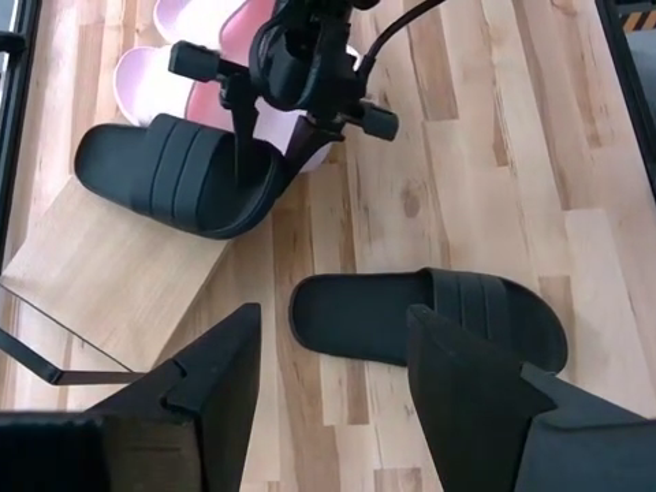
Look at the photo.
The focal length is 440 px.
Who's closer to the camera, point column 56, row 114 or point column 323, row 414? Format: JSON
Answer: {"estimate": "point column 323, row 414"}
Who's closer to the camera, point column 581, row 60 or point column 648, row 302? Format: JSON
Answer: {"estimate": "point column 648, row 302"}
Give the depth of point column 74, row 220 relative to the camera. (Unit: centimeters) Format: JSON
Answer: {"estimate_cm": 46.0}
What distance is point column 146, row 241 from the camera at, in centimeters? Format: JSON
Answer: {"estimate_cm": 45.1}
